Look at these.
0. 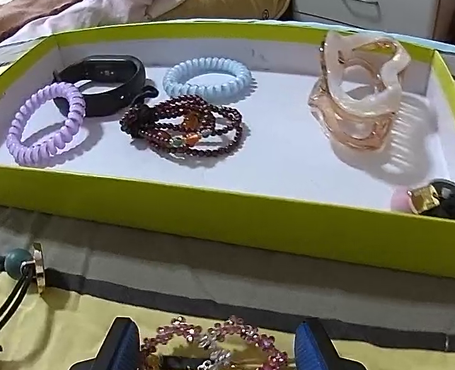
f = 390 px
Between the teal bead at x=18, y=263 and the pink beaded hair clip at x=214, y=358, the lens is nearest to the pink beaded hair clip.
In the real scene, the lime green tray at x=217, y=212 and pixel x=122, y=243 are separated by 47 millimetres, point to point.
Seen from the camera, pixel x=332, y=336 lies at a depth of 122 millimetres.
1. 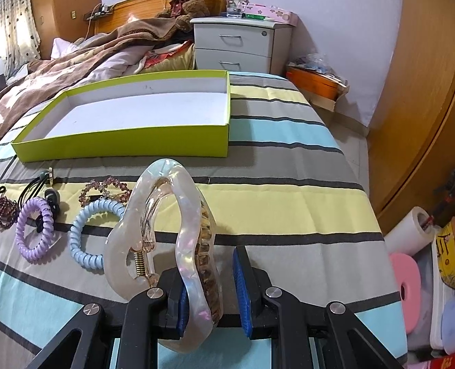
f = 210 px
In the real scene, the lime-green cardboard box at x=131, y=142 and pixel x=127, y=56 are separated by 779 millimetres, point to point.
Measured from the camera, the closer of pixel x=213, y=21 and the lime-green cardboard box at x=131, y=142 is the lime-green cardboard box at x=131, y=142.
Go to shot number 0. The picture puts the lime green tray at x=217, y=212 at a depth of 137 millimetres.
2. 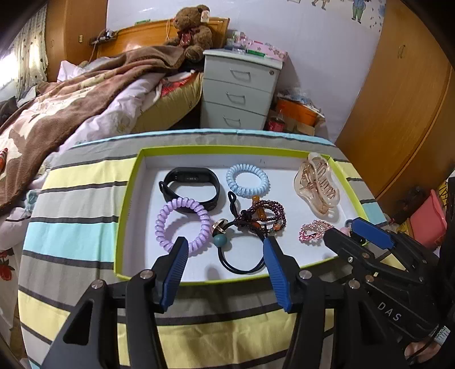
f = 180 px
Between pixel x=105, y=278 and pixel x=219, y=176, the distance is 174 millimetres.
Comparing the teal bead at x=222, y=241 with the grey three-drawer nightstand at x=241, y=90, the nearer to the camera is the teal bead.
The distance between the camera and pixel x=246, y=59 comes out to 647 millimetres.
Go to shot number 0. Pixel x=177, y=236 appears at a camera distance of 156 millimetres.
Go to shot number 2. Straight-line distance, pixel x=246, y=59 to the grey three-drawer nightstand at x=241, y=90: 179 millimetres.
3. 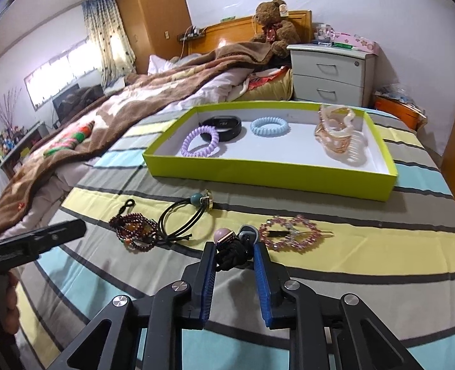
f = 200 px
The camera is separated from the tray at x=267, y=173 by 175 millimetres.
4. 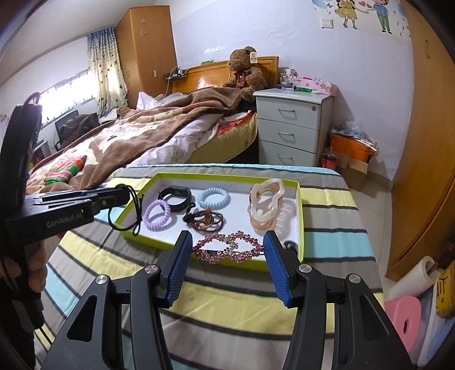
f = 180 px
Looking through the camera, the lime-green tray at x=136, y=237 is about 231 millimetres away.
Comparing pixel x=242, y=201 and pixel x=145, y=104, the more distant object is pixel x=145, y=104.
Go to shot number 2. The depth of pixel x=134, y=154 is 224 millimetres.
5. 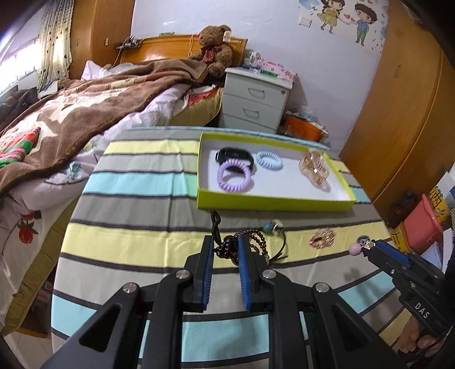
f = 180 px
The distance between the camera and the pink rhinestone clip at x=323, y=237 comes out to 223 millimetres.
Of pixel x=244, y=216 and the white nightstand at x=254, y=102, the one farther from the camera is the white nightstand at x=254, y=102.
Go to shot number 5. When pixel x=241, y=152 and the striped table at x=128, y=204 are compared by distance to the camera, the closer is the striped table at x=128, y=204.
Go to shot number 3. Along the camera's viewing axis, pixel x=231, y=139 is 264 millimetres out.
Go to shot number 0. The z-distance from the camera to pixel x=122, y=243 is 156 millimetres.
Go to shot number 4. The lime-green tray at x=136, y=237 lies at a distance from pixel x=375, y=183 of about 1500 millimetres.
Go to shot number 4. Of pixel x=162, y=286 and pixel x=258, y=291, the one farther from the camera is pixel x=258, y=291.
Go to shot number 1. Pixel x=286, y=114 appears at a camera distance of 246 millimetres.
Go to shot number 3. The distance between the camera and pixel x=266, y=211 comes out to 168 millimetres.
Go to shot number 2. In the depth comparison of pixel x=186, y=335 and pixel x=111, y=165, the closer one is pixel x=186, y=335.
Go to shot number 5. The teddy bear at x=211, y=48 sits 873 millimetres from the camera.
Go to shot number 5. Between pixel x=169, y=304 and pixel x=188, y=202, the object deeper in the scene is pixel x=188, y=202.
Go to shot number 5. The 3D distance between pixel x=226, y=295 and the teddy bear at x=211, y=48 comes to 1317 millimetres.
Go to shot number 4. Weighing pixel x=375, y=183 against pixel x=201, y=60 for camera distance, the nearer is pixel x=375, y=183.
